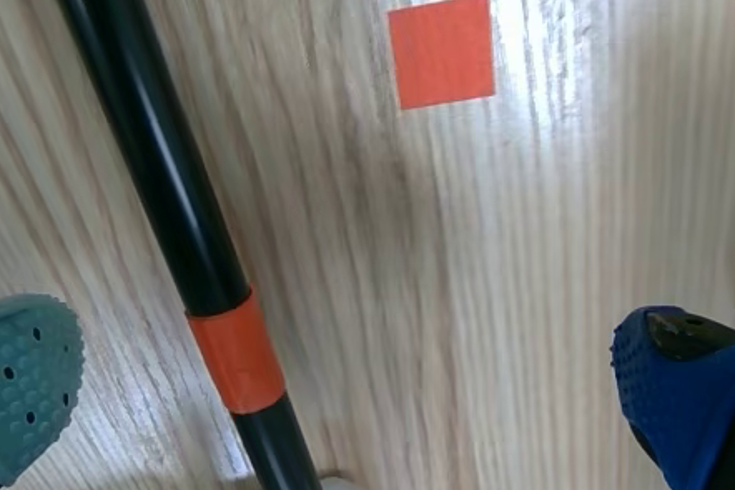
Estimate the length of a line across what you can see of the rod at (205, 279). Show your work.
Actual size ≈ 1.1 cm
Endpoints: (179, 290), (239, 266)
Size in the image = √((239 - 179)² + (290 - 266)²) = 65 px
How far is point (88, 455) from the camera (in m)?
0.151
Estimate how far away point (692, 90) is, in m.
0.145
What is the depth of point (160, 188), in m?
0.102
